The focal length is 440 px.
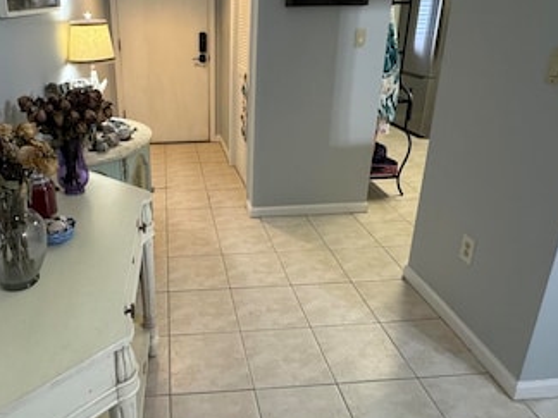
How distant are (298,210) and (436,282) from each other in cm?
110

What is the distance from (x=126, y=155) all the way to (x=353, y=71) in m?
1.57

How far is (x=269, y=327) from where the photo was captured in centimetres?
216

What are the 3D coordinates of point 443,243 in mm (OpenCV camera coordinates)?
(727, 143, 2284)

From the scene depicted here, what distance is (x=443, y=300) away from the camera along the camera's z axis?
7.69 feet

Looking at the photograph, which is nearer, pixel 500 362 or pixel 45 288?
pixel 45 288

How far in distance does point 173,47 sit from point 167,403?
11.1 feet

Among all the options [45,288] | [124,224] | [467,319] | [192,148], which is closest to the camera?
[45,288]

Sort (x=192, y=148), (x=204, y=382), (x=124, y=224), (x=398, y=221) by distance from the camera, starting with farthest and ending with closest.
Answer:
(x=192, y=148) > (x=398, y=221) > (x=204, y=382) > (x=124, y=224)

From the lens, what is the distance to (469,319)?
2.17 meters

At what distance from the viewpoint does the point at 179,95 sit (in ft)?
14.2

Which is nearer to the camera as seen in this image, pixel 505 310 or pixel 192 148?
pixel 505 310

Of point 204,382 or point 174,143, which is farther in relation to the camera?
point 174,143

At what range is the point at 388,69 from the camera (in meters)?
3.21

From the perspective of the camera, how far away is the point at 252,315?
222cm

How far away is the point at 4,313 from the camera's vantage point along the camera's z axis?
96 cm

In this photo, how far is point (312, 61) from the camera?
279 cm

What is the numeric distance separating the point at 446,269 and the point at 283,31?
5.20ft

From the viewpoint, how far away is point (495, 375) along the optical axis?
6.68 feet

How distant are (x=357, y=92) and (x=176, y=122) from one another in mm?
2178

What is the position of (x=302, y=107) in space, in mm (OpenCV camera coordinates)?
(124, -672, 2907)

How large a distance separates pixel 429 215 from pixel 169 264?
1392 mm

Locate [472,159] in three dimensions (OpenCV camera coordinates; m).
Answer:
(0.77, -0.22, 2.02)
